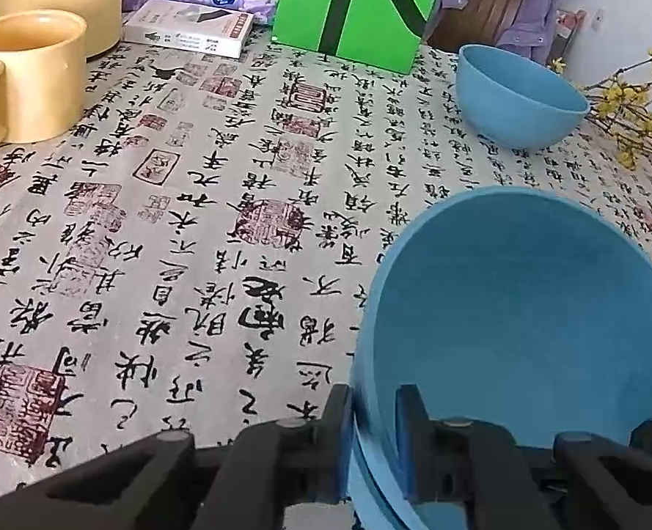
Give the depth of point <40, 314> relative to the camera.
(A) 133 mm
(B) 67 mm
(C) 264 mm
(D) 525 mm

(C) 264 mm

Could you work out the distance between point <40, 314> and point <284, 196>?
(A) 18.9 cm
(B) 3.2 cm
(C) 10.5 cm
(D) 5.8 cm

(A) 18.9 cm

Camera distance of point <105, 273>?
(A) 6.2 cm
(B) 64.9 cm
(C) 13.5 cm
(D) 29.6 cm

(D) 29.6 cm

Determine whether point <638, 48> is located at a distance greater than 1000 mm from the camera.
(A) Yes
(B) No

(A) Yes

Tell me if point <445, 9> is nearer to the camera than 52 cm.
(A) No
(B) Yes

(A) No

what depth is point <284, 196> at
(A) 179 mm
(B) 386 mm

(B) 386 mm

